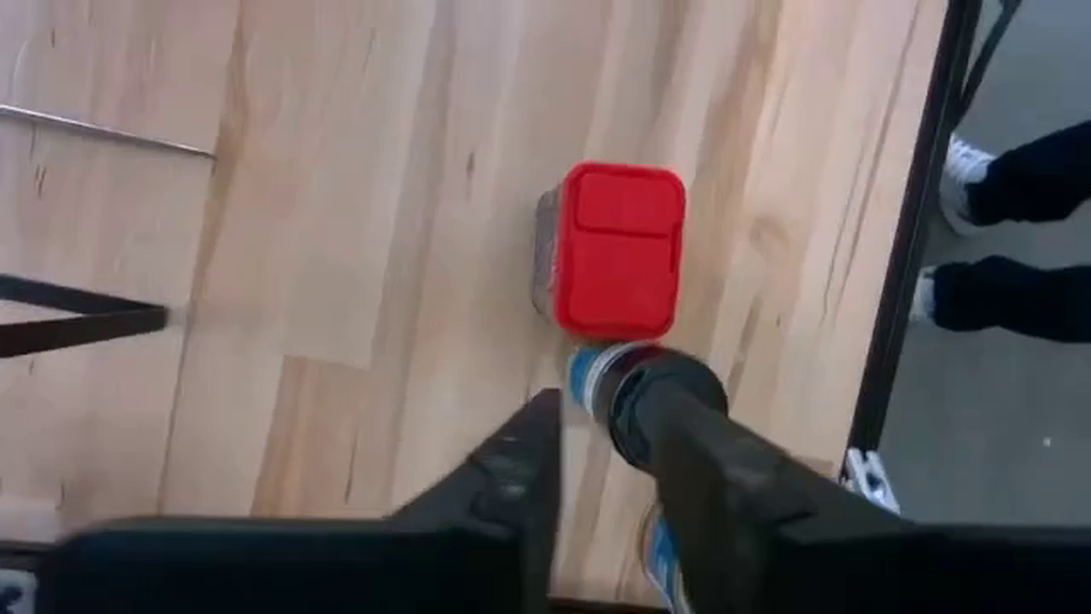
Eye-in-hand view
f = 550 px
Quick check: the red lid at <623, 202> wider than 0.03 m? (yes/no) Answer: yes
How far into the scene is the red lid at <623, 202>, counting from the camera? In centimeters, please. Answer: 20.6 cm
